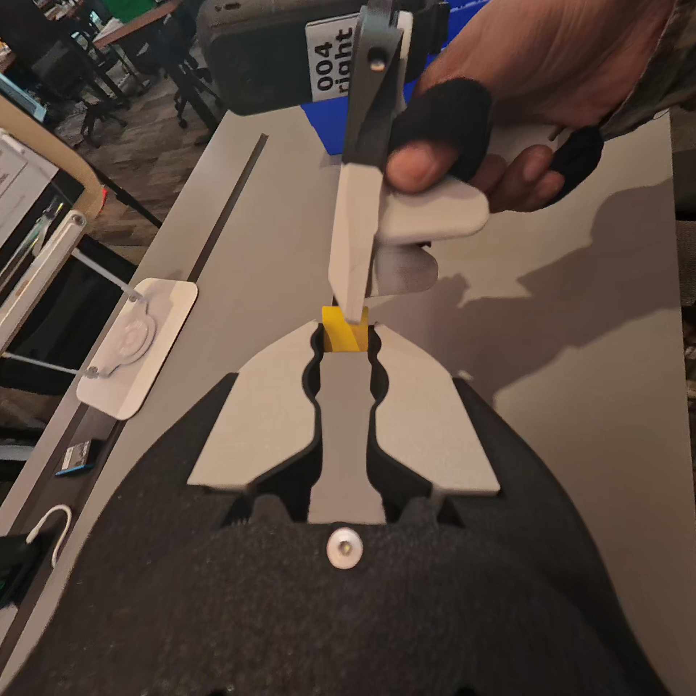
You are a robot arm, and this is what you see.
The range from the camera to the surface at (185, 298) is 463 millimetres.
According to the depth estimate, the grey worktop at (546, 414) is 243 millimetres from the camera.
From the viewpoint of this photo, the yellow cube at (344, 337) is 125 millimetres away.
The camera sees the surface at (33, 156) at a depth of 317 millimetres.
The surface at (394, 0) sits 116 millimetres from the camera.
